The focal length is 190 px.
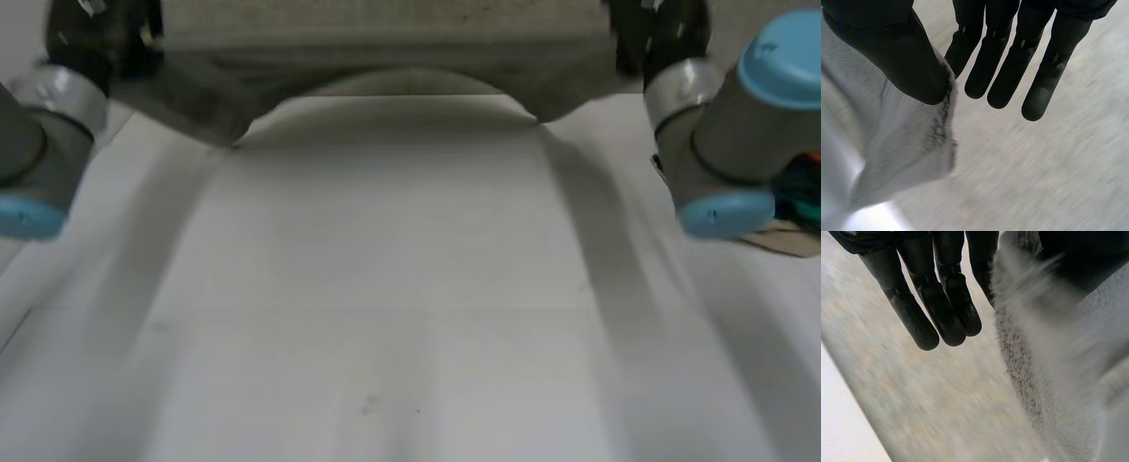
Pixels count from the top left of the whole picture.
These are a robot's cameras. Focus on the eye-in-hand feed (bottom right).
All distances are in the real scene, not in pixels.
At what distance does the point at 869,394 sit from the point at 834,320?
0.201 m

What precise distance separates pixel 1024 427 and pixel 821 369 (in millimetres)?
499

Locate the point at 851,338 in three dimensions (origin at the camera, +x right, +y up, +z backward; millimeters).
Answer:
(-298, 23, -452)

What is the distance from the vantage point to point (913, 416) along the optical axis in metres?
0.440

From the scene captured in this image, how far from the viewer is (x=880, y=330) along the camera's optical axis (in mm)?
457

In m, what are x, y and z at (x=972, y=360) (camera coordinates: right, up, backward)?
(-0.008, -0.031, -0.466)

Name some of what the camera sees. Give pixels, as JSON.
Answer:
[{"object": "towel", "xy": [1052, 375]}]

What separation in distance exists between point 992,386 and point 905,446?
0.796 feet

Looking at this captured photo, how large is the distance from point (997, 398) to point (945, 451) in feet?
0.568

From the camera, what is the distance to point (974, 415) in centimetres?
44.9

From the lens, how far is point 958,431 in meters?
0.441

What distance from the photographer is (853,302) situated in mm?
461

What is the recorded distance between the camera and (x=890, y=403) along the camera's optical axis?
0.441m

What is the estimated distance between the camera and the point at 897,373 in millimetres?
450

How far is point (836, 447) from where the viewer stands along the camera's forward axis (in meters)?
0.418
